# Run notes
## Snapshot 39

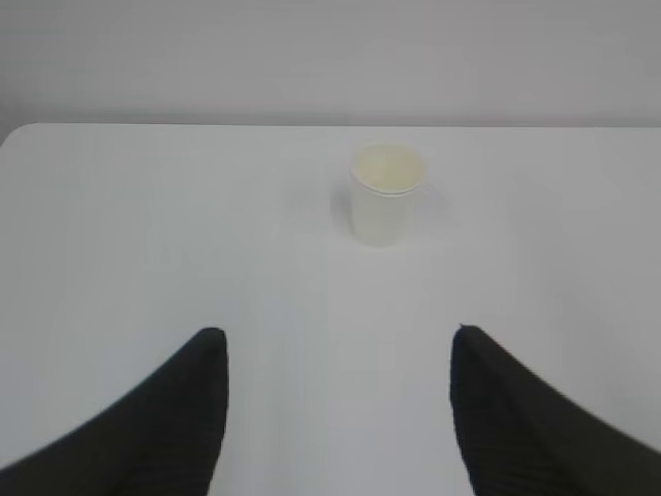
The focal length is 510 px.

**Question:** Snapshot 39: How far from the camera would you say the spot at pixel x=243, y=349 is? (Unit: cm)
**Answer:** About 42.7 cm.

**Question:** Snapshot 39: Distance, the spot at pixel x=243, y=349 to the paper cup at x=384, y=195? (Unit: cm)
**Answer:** About 18.1 cm.

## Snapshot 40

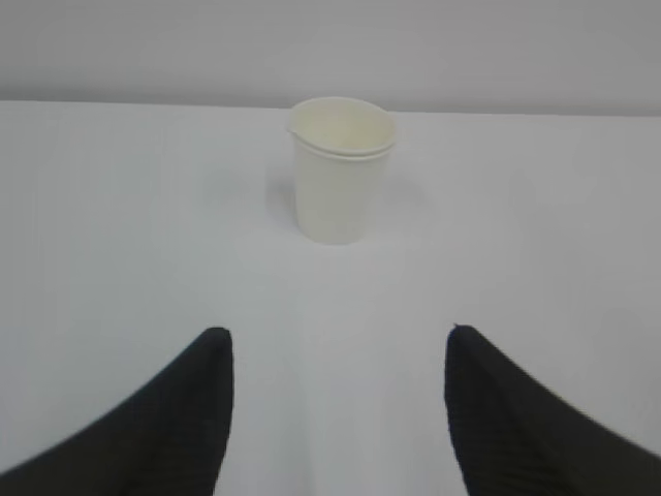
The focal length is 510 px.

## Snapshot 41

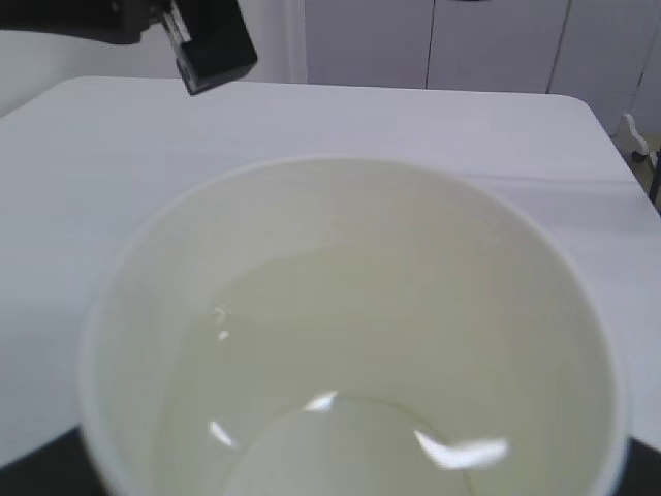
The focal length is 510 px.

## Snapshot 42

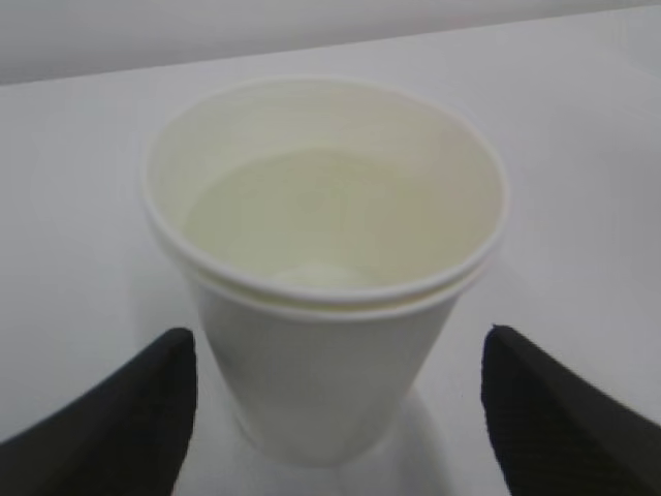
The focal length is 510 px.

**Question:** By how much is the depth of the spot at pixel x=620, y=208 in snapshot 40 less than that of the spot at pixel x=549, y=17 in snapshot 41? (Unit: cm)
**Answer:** 117.2 cm.

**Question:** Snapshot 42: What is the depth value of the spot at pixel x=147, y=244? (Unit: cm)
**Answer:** About 21.8 cm.

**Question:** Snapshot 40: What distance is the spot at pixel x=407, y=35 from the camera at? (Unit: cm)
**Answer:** About 50.2 cm.

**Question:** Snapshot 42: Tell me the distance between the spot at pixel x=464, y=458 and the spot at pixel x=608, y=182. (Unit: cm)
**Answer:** About 17.8 cm.

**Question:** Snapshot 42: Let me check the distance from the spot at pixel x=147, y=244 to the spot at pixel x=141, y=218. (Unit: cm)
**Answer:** About 1.8 cm.

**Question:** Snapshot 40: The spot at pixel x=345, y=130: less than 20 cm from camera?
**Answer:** No.

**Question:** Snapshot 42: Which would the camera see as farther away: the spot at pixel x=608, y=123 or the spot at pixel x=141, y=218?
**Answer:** The spot at pixel x=608, y=123.

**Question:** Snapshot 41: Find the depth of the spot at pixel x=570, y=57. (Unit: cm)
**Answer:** About 168.9 cm.

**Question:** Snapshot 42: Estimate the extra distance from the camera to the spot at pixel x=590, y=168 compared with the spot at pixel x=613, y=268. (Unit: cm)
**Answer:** About 5.5 cm.

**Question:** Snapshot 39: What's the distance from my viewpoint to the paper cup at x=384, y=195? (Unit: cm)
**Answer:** About 45.4 cm.

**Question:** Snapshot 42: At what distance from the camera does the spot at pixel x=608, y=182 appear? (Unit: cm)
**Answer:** About 26.7 cm.

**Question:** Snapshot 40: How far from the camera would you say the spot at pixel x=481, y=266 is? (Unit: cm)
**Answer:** About 36.2 cm.

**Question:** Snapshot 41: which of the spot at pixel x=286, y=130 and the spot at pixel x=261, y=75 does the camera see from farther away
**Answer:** The spot at pixel x=261, y=75.

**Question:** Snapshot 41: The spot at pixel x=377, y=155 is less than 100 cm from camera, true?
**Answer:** Yes.

